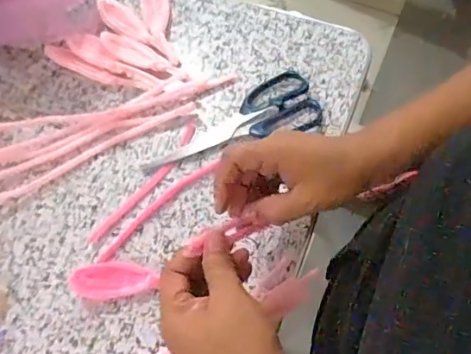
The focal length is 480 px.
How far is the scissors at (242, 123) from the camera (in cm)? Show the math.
Opposite edges: (144, 165), (321, 124)
True size across the view ≈ 18.5 cm
Size in the image = √((321 - 144)² + (165 - 124)²) = 182 px
Depth = focal length · true size / size in the image = 480 · 18.5 / 182 = 48.8 cm
